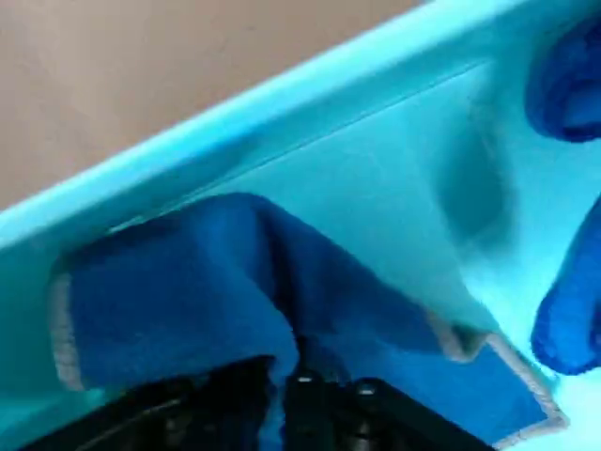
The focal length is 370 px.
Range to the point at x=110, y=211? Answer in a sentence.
Seen from the camera, the point at x=110, y=211 lies at a depth of 13.0 centimetres.
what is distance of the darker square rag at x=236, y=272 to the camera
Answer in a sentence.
The darker square rag at x=236, y=272 appears at a camera distance of 12.2 centimetres.
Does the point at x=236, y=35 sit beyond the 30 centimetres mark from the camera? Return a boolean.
False
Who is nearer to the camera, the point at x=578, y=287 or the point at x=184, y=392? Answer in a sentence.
The point at x=578, y=287 and the point at x=184, y=392 differ in depth, and the closer of them is the point at x=184, y=392.
